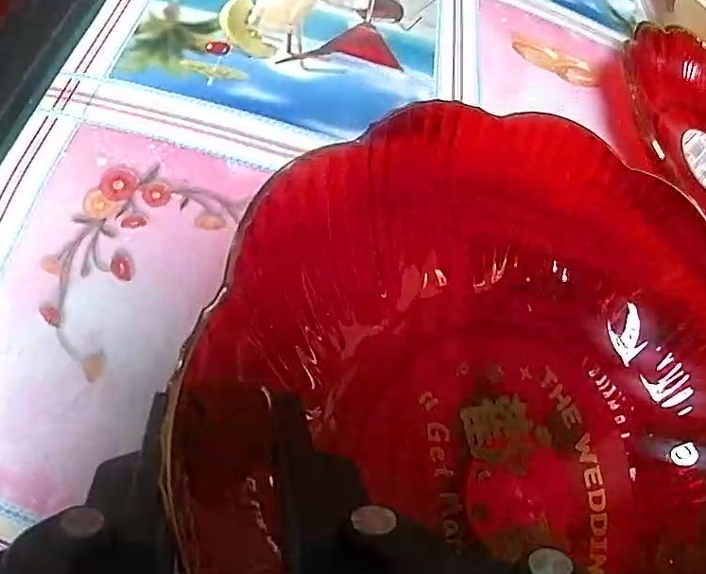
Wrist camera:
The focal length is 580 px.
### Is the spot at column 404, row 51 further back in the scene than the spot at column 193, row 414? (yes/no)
yes

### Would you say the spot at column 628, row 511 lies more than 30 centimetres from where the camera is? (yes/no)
no

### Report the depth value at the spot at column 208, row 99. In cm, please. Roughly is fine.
Estimated at 20 centimetres.

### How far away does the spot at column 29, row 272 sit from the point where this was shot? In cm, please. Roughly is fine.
It's 15 centimetres away.

